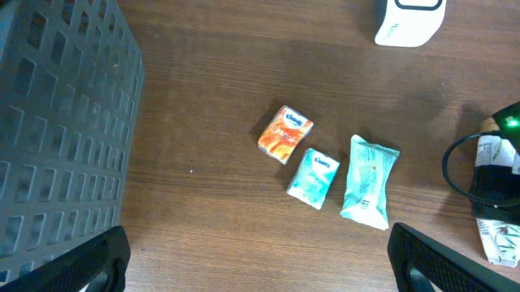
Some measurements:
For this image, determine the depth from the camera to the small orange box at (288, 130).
Approx. 0.395 m.

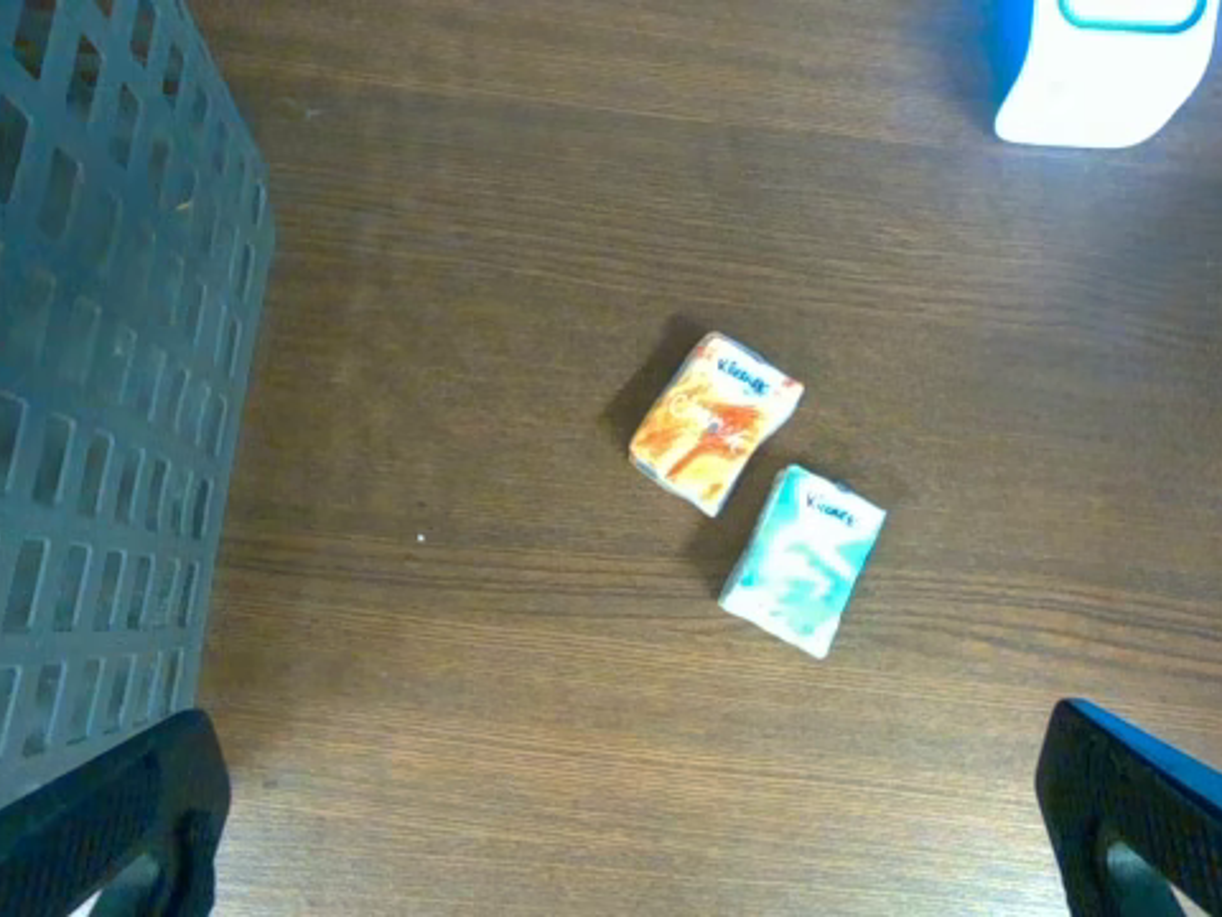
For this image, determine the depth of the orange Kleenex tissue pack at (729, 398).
Approx. 0.399 m.

